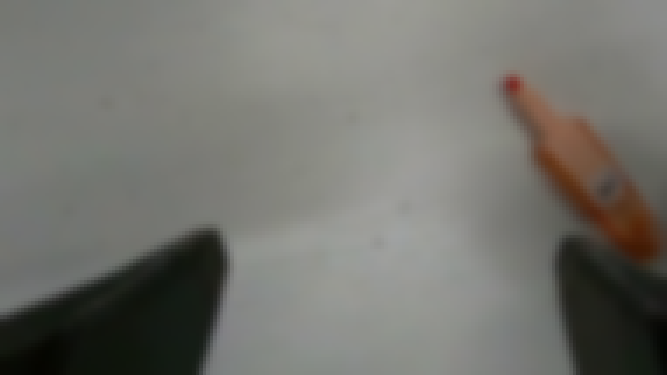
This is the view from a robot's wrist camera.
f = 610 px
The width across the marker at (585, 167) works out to 2.7 cm.
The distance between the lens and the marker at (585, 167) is 28.0 cm.
